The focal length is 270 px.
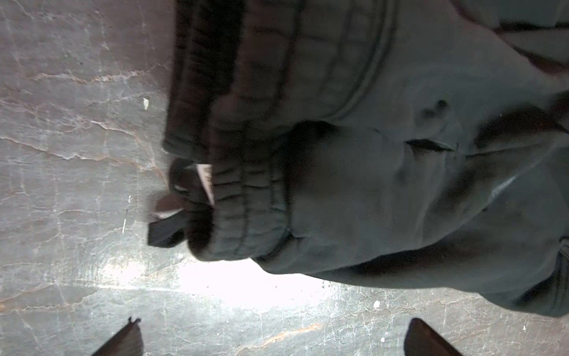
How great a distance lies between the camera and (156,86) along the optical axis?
0.166m

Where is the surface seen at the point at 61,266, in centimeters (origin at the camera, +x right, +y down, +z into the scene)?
(-14.6, 5.4, 16.7)

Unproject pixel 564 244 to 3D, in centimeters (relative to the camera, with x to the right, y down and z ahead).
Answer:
(30.2, 6.8, 30.0)

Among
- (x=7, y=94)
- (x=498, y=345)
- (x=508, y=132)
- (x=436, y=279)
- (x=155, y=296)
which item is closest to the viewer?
(x=7, y=94)

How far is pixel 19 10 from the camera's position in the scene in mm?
138

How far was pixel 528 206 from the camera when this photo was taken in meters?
0.279

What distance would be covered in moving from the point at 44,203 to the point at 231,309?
0.146 metres

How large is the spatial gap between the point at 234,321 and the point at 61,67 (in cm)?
20.3

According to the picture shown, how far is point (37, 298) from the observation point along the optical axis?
16.6cm

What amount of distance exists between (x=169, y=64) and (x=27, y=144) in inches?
3.67

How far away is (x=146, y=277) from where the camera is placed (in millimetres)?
187

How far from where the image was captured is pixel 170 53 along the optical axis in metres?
0.165

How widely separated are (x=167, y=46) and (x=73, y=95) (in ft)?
0.199

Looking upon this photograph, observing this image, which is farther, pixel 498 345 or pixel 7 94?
pixel 498 345

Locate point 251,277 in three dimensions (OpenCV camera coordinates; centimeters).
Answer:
(-2.7, 7.6, 21.5)

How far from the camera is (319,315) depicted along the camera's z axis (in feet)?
0.805

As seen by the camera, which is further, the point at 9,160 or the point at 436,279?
the point at 436,279

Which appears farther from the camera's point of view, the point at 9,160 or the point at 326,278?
the point at 326,278

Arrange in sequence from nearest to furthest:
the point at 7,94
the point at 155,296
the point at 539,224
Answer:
1. the point at 7,94
2. the point at 155,296
3. the point at 539,224

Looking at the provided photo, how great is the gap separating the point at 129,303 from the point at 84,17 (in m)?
0.174

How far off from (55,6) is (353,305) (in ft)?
0.984

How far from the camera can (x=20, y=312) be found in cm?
16.5

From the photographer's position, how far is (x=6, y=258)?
0.514 feet
